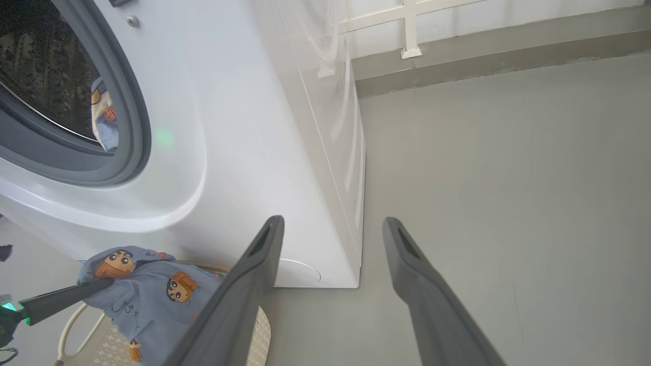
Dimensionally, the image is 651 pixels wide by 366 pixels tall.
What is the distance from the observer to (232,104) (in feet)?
0.61

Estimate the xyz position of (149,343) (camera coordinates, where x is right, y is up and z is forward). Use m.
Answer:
(-0.188, -0.173, 0.253)

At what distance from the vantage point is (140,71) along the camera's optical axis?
0.20 meters

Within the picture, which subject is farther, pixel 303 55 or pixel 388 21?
pixel 388 21

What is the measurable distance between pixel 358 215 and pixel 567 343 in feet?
1.00

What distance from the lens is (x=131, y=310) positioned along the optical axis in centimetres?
25.8

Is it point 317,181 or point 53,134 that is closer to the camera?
point 317,181

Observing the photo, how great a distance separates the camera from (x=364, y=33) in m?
0.84

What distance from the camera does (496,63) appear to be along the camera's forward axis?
732 mm

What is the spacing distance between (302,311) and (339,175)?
24.0cm

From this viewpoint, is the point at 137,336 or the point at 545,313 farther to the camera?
the point at 545,313

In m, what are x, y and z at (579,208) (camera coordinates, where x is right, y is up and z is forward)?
(0.416, -0.044, 0.389)

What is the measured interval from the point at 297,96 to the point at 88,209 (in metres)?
0.38

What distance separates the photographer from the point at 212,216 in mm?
294

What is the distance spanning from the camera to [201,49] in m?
0.16

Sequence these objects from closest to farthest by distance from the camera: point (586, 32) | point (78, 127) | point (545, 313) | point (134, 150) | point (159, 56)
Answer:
point (159, 56)
point (134, 150)
point (545, 313)
point (78, 127)
point (586, 32)

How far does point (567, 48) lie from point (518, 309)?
796 mm

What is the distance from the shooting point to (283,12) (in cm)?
18.1

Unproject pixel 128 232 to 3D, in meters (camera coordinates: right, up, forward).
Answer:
(-0.290, -0.076, 0.354)

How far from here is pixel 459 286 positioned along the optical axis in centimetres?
35.9

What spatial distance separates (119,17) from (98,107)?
0.22 meters

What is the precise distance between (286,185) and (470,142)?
517 millimetres

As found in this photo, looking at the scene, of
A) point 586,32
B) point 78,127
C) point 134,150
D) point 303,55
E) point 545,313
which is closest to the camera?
point 303,55
